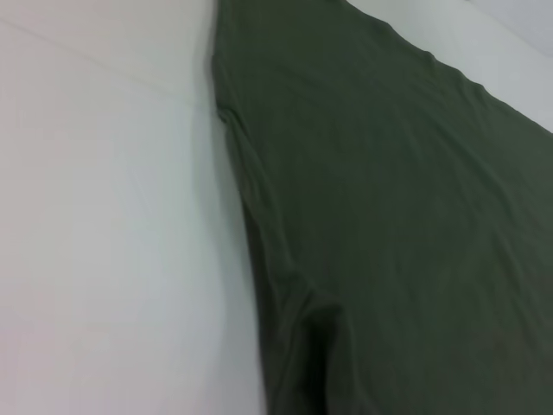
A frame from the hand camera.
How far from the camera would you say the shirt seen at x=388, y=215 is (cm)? Approx. 36.7 centimeters
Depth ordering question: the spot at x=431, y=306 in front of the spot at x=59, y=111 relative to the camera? Nope
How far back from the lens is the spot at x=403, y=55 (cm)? Approx. 56.4 centimeters
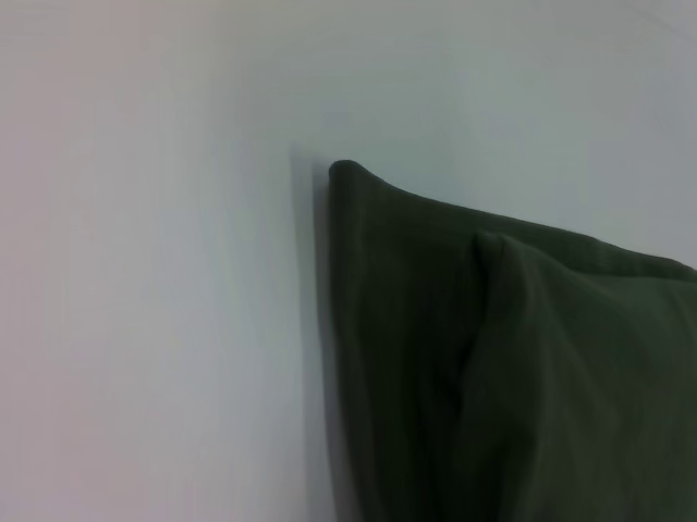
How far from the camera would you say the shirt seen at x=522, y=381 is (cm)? Approx. 19.4 centimeters
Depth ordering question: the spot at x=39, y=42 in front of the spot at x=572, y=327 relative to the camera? Yep
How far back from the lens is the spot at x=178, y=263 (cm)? Approx. 19.0 centimeters
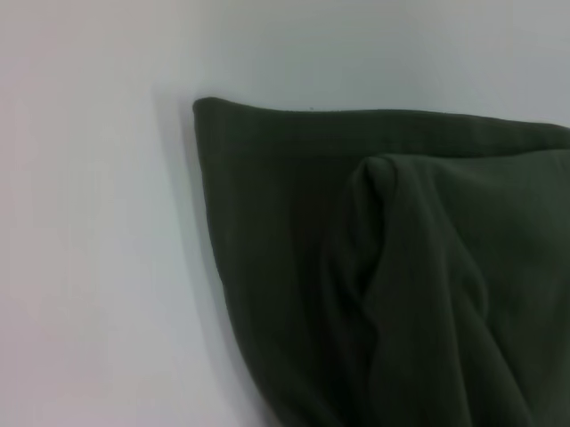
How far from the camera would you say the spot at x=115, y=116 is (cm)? Approx. 17.8 centimeters
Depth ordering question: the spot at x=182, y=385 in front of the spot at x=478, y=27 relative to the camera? Yep
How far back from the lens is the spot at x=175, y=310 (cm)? Approx. 17.3 centimeters
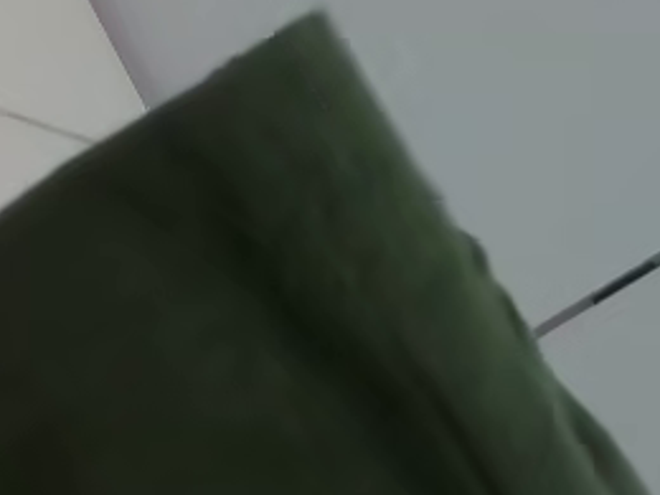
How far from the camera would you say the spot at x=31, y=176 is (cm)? Approx. 66.3 centimeters
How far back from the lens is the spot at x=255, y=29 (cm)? Approx. 83.8 centimeters
